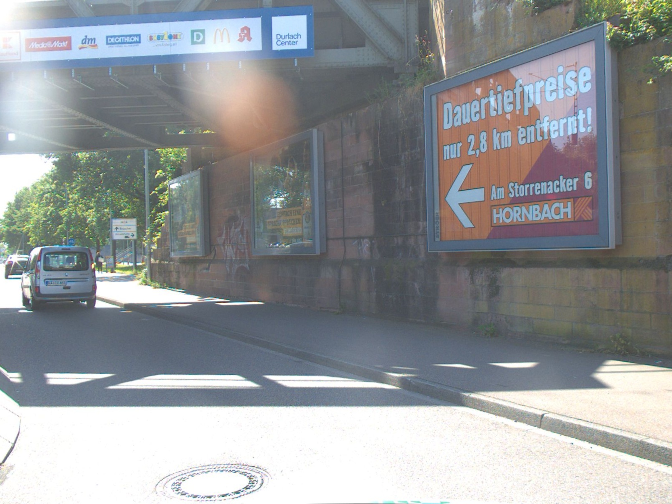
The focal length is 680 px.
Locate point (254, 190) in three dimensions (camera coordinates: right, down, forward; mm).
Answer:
(-2294, -1648, 19122)

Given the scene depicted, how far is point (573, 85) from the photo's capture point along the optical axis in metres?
9.17

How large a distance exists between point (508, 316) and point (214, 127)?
486 inches

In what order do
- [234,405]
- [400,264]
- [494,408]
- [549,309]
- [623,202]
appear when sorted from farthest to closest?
[400,264] → [549,309] → [623,202] → [234,405] → [494,408]

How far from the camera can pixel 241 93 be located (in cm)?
1727

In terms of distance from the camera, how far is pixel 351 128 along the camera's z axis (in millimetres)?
15014

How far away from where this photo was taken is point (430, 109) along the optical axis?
39.0 ft

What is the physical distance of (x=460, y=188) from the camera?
446 inches

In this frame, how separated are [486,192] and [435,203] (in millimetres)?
1263

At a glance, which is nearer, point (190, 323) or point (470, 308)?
point (470, 308)

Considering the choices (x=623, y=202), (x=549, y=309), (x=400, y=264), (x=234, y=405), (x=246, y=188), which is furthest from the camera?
(x=246, y=188)

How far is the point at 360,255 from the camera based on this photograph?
14876 millimetres

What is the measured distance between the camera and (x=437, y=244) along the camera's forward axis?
463 inches

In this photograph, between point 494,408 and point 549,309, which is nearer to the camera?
point 494,408

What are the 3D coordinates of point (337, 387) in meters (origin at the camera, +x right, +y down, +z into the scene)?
(0.02, 1.59, 8.36)

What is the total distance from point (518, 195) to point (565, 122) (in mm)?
1286

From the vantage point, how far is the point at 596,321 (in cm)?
918

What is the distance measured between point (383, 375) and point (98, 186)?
40533 mm

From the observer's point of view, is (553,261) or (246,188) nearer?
(553,261)

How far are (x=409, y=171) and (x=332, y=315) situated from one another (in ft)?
14.0

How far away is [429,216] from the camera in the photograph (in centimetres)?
1239

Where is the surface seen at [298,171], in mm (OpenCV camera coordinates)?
(-910, -1885, 16636)

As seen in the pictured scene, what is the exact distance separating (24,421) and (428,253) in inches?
303
